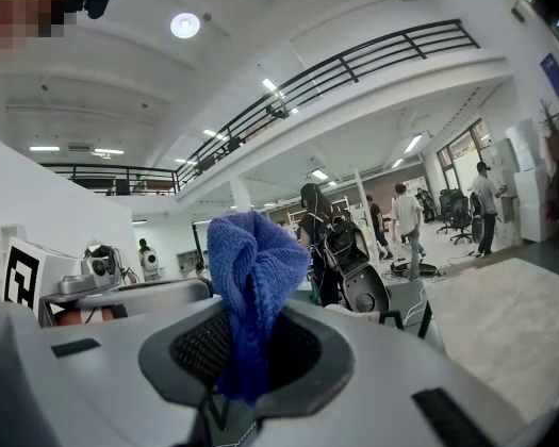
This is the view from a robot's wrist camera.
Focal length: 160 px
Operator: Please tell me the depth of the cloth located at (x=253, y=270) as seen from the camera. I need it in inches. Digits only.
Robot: 3
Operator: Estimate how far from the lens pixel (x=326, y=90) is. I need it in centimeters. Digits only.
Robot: 219
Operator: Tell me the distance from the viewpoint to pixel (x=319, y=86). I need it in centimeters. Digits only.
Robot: 224
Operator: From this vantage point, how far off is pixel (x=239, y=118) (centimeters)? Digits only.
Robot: 302
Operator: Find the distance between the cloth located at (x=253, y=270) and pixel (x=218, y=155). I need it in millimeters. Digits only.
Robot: 4063
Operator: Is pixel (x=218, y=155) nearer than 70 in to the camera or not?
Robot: No
